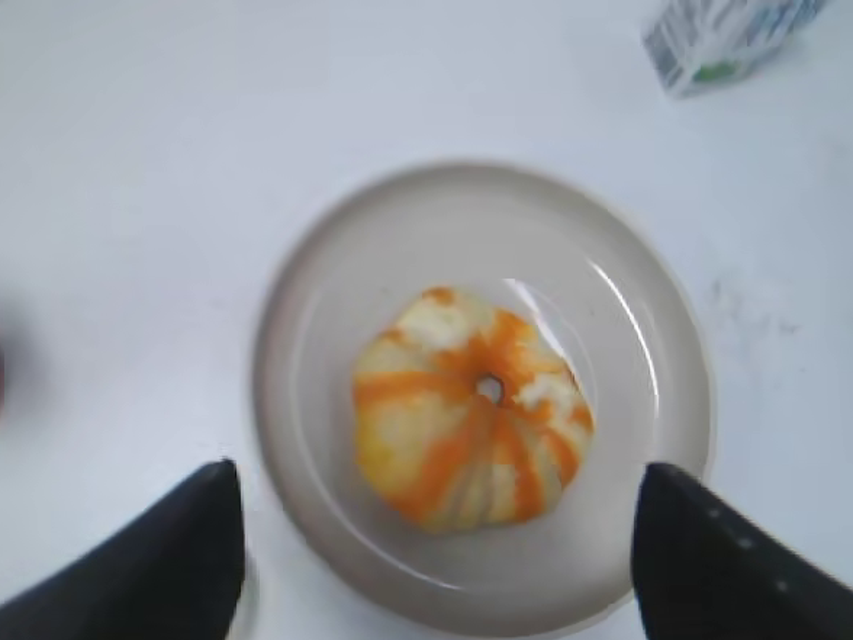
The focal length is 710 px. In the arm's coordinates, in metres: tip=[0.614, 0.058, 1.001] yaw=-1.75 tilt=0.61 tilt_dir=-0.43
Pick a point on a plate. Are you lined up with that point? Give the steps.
Plate: at (640, 312)
Where the gripper would land if it went straight down: (351, 503)
Offset right in the picture ≈ 0.148 m
Offset up in the picture ≈ 0.099 m
Picture right, in the arm's axes = (cos(yaw), sin(yaw)) = (cos(-1.75), sin(-1.75)) = (-0.178, -0.984)
Picture up, in the arm's axes = (-sin(yaw), cos(yaw)) = (0.984, -0.178)
Move = offset right · picture right + offset up · picture up = 0.148 · (-0.178, -0.984) + 0.099 · (0.984, -0.178) = (0.071, -0.163) m
New position = tip + move = (0.614, 0.058) + (0.071, -0.163) = (0.685, -0.105) m
Length of the move = √(0.071² + (-0.163)²) = 0.178 m
Lined up (within 0.02 m)? 0.178 ≥ 0.02, so no
